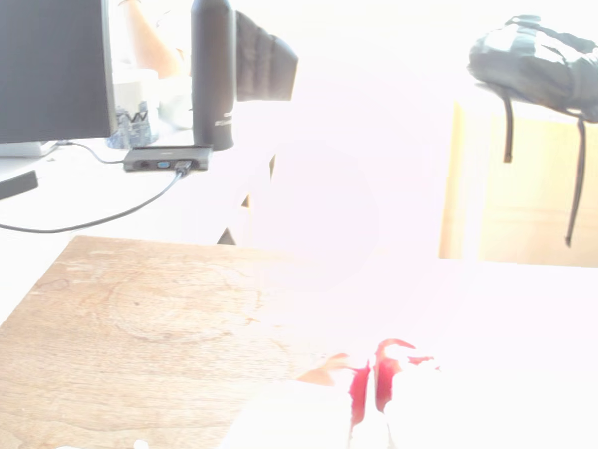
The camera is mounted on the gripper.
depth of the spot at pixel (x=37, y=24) 631 millimetres from the camera.
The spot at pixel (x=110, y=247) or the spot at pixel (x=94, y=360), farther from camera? That would be the spot at pixel (x=110, y=247).
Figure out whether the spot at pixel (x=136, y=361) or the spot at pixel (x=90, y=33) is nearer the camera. Looks like the spot at pixel (x=136, y=361).
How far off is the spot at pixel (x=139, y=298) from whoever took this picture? The depth is 502 millimetres.
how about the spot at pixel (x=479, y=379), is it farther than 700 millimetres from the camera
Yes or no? no
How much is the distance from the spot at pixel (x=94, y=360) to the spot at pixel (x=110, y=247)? Estimated: 187 millimetres.
